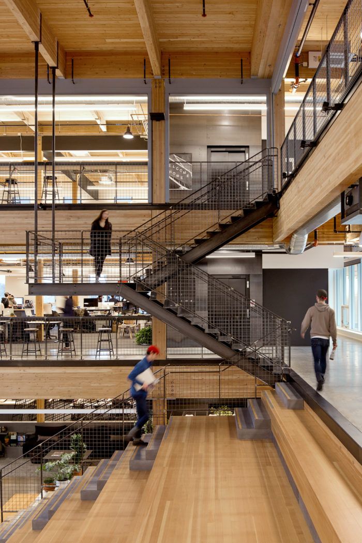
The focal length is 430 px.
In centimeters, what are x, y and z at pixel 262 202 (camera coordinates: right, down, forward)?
(189, -159, 1005)

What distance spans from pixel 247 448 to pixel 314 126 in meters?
5.13

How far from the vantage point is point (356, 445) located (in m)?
4.53

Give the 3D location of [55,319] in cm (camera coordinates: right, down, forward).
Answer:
(-340, 129, 1172)

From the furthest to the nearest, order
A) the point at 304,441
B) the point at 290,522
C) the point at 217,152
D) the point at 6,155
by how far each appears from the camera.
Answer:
the point at 6,155, the point at 217,152, the point at 304,441, the point at 290,522

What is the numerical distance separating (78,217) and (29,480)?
6924 mm

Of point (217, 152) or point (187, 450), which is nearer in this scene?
point (187, 450)

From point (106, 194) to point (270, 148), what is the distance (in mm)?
7619

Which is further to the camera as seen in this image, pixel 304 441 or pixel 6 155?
pixel 6 155

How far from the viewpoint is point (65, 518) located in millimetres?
6000

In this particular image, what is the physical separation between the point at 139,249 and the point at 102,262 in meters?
2.59

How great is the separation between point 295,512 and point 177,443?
2.93 metres

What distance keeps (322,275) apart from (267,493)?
8844 mm

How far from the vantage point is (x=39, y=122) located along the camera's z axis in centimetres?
1569

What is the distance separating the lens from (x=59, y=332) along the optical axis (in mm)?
11969

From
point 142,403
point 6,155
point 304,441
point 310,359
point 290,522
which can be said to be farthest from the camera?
point 6,155

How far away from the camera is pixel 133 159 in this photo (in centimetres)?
1734

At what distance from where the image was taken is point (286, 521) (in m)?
4.76

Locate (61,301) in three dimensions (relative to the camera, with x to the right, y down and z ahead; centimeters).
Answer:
(-513, 130, 1859)

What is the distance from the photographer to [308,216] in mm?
6875

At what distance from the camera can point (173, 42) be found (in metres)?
11.4

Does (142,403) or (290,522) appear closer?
(290,522)

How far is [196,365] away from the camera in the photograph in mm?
11211
